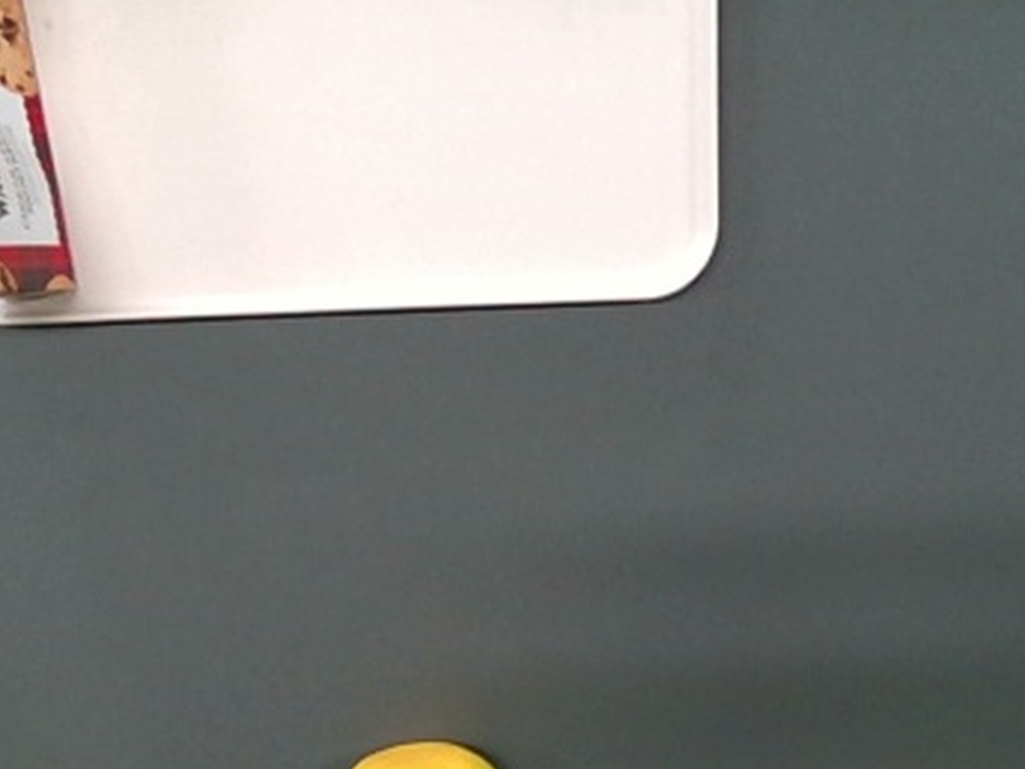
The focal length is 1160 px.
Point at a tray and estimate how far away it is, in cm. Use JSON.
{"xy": [376, 34], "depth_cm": 53.3}
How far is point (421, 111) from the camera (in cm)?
54.1
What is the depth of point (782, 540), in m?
0.59
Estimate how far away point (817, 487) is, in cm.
58.0
